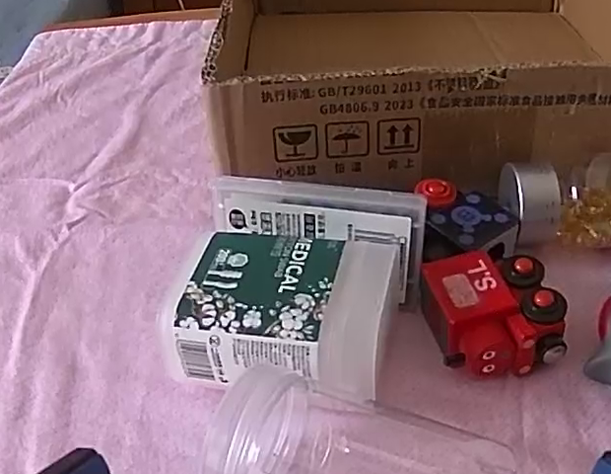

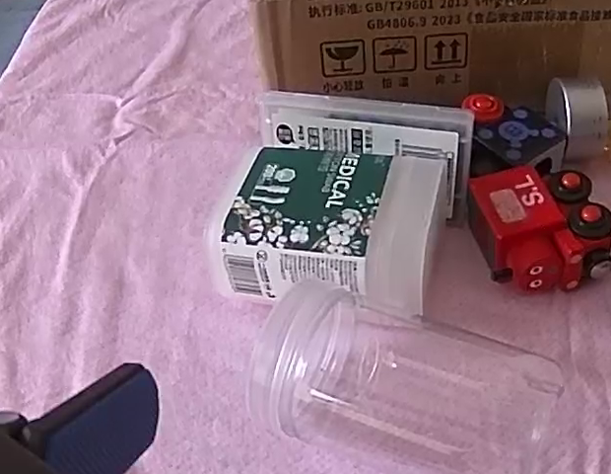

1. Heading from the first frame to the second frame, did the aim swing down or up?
down
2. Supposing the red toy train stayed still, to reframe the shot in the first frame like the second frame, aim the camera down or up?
down
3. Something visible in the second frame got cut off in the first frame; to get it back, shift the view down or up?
down
